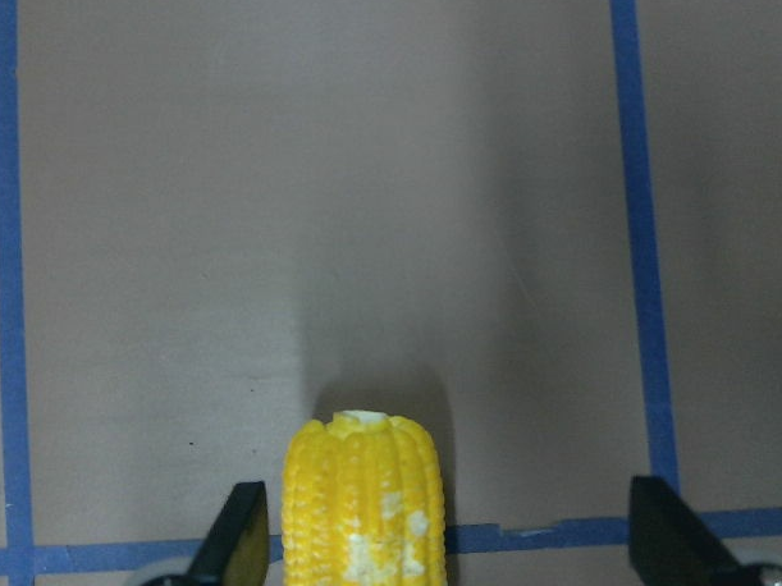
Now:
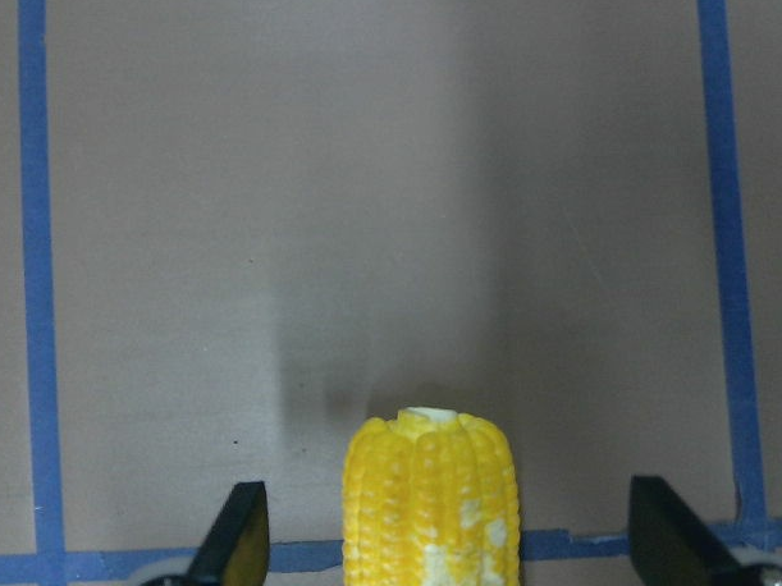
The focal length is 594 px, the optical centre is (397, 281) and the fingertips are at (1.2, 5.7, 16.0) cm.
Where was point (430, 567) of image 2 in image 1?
[355, 554]
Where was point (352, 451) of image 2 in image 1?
[290, 450]
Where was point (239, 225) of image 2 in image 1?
[195, 243]
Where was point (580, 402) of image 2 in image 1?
[508, 404]
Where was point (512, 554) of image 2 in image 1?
[435, 544]
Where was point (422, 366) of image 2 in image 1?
[363, 371]
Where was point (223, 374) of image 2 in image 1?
[179, 380]
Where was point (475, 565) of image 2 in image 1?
[396, 553]
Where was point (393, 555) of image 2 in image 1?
[322, 544]
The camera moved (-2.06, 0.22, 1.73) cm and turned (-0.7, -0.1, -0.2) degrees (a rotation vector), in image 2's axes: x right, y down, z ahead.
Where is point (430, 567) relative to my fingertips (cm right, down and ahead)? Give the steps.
Match in image 1: (355, 554)
Lens distortion: small
Corrected for the turn = (355, 554) rotated by (0.7, 0.1, 0.2) degrees = (355, 545)
Parallax in x = 355 - 430 = -75 px
Pixels from centre = 355 - 397 = -42 px
Depth = (focal length · move right - pixels from centre · move ahead) / parallax = (594 · (-2.06) - (-42) · 1.73) / (-75) = (-1223.64 - (-72.66)) / (-75) = -1150.98 / (-75) = 15.3 cm
Right of the camera = (x - centre x) · depth / focal length = (430 - 397) · 15.3 / 594 = 0.9 cm
Down from the camera = (y - centre y) · depth / focal length = (567 - 281) · 15.3 / 594 = 7.4 cm
Offset = (right, down, depth) - fingertips = (0.9, 7.4, 15.3) - (1.2, 5.7, 16.0) = (-0.3, 1.7, -0.7) cm
Would closing now pinch that exact spot? maybe
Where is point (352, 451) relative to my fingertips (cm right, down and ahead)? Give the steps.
Match in image 1: (290, 450)
Lens distortion: small
Corrected for the turn = (290, 450) rotated by (0.7, 0.1, 0.2) degrees = (291, 442)
Parallax in x = 291 - 352 = -61 px
Pixels from centre = 291 - 397 = -106 px
Depth = (focal length · move right - pixels from centre · move ahead) / parallax = (594 · (-2.06) - (-106) · 1.73) / (-61) = (-1223.64 - (-183.38)) / (-61) = -1040.26 / (-61) = 17.1 cm
Right of the camera = (x - centre x) · depth / focal length = (352 - 397) · 17.1 / 594 = -1.3 cm
Down from the camera = (y - centre y) · depth / focal length = (451 - 281) · 17.1 / 594 = 4.9 cm
Offset = (right, down, depth) - fingertips = (-1.3, 4.9, 17.1) - (1.2, 5.7, 16.0) = (-2.5, -0.8, 1.1) cm
Would closing now pinch that exact spot? maybe
